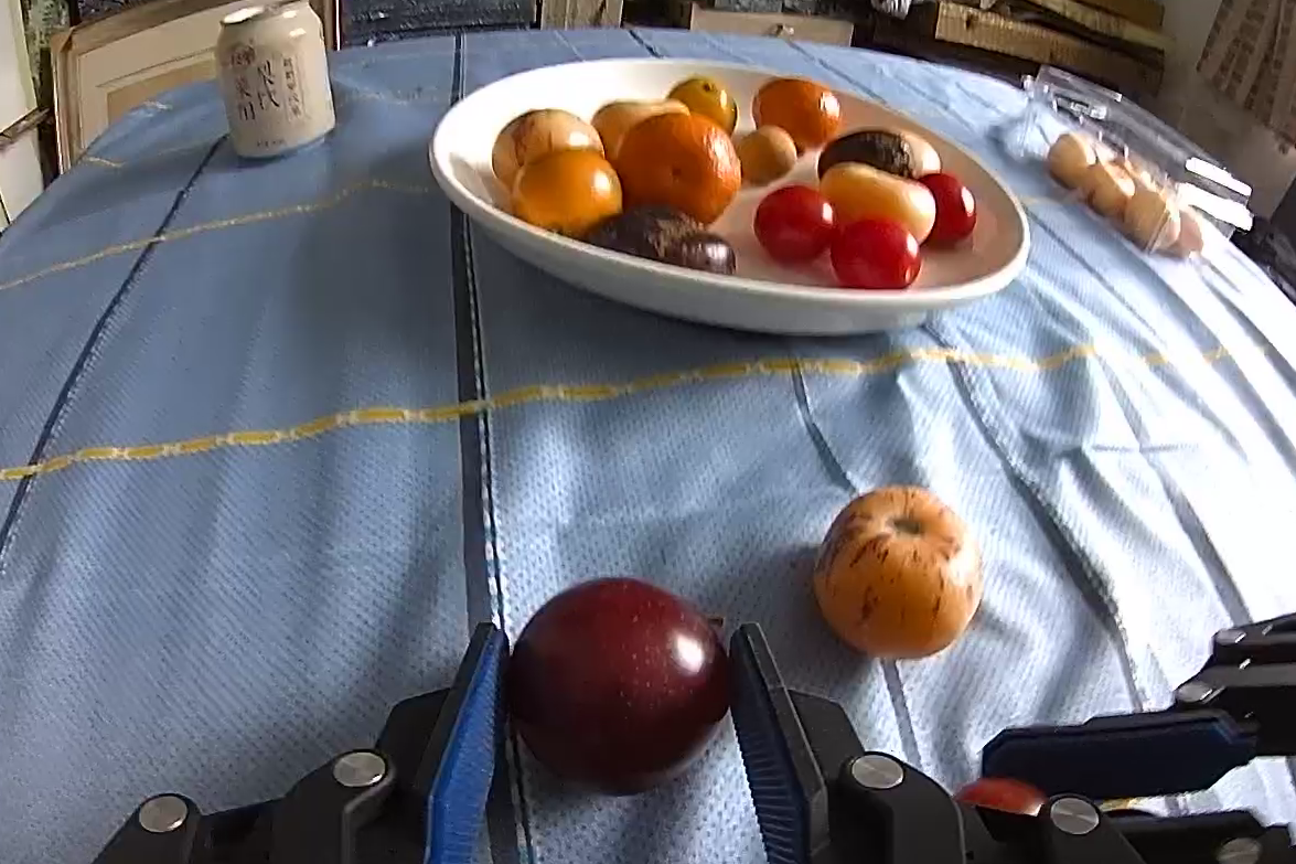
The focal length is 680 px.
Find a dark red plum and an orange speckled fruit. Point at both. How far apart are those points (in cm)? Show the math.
Dark red plum: at (619, 685), depth ≈ 10.5 cm
Orange speckled fruit: at (897, 572), depth ≈ 12.8 cm
Gap across the image ≈ 5.8 cm
Depth gap = 12.8 - 10.5 = 2.3 cm
Distance = sqrt(gap across the image^2 + depth gap^2) = sqrt(5.8^2 + 2.3^2) = 6.2 cm
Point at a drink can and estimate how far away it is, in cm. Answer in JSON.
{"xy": [274, 78], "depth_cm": 28.9}
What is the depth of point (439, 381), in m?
0.201
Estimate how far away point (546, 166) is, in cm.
21.1
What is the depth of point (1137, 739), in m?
0.095
